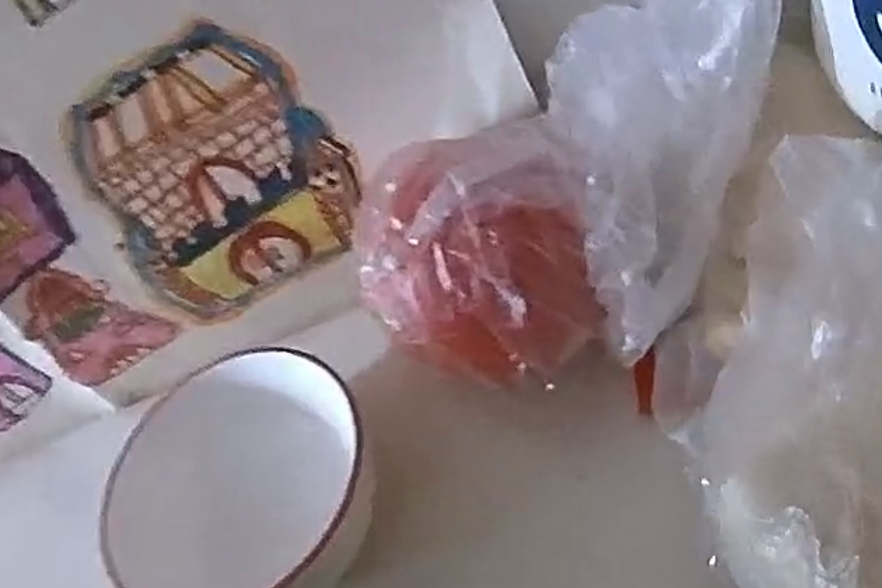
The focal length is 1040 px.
- Planning a pinch grasp on the plastic bag located at 472,233: how wide is it? (in mm)
- 59 mm
- how far is it the plastic bag located at 472,233 to the white bowl located at 238,504
(in mm)
- 127 mm
- Estimate how far from the lens the white bowl located at 238,504 is. (in mm)
- 329 mm
